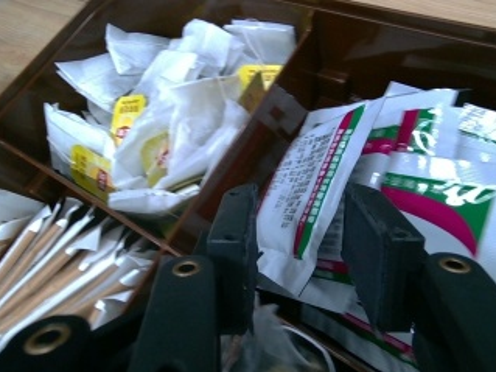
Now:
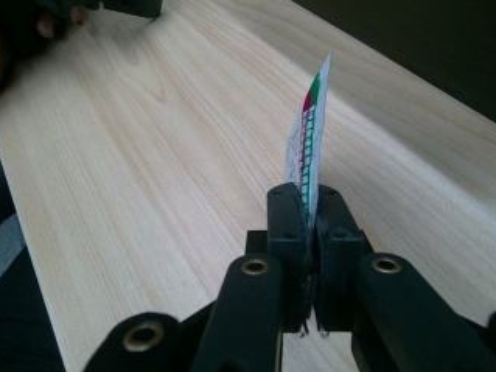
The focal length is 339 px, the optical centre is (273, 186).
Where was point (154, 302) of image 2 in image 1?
out of view
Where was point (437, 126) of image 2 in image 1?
out of view
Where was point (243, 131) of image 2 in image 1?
out of view
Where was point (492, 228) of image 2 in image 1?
out of view
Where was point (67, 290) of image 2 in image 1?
out of view
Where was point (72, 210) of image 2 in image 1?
out of view
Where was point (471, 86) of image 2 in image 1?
out of view
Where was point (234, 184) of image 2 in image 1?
out of view
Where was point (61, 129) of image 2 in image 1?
out of view
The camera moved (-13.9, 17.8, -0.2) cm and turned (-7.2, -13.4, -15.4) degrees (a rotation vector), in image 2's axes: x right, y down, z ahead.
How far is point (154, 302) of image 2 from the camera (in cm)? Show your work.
Same point in image 1: out of view, so can't triangulate
Depth ≈ 16.8 cm
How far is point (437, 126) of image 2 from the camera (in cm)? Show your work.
Same point in image 1: out of view, so can't triangulate
Depth ≈ 15.5 cm
